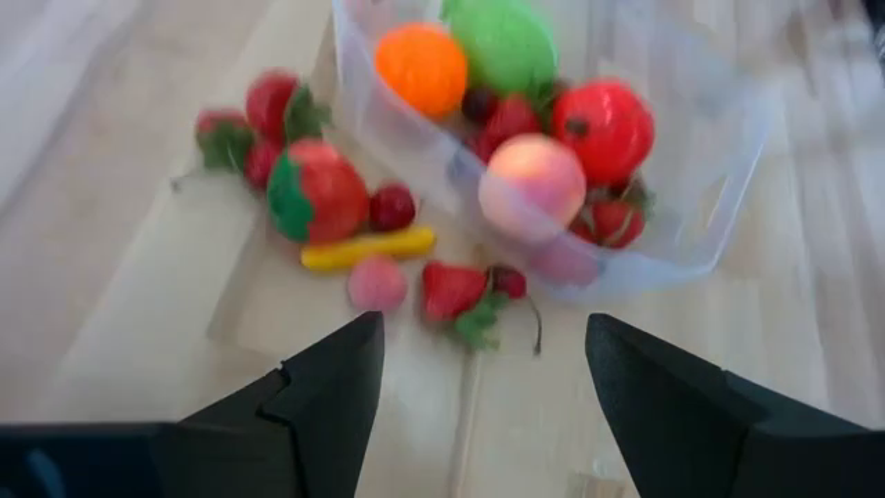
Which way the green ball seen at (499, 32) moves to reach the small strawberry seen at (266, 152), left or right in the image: left.
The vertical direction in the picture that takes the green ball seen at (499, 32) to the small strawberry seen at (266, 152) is down.
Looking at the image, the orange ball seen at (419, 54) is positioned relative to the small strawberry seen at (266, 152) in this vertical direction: up.
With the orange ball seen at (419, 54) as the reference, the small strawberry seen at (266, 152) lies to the left in the picture.
